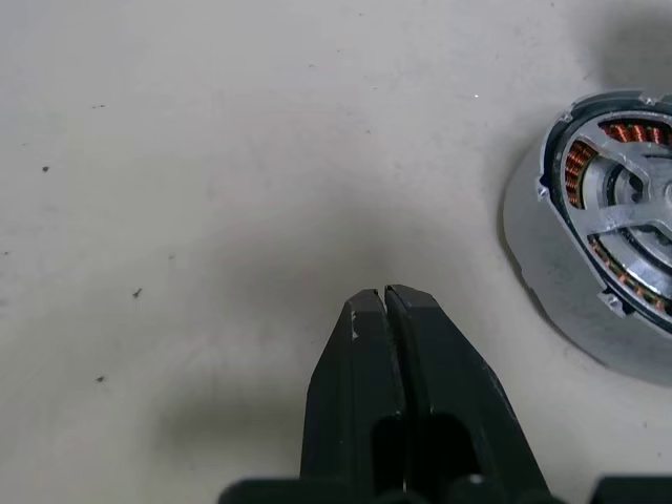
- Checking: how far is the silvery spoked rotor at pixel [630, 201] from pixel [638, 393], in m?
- approximately 0.055 metres
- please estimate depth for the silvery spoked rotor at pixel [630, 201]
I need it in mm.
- approximately 120 millimetres
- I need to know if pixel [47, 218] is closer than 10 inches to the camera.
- yes
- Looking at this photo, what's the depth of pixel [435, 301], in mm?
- approximately 90 millimetres
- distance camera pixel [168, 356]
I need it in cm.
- approximately 10.7 centimetres
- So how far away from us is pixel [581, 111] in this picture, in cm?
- approximately 13.2 centimetres
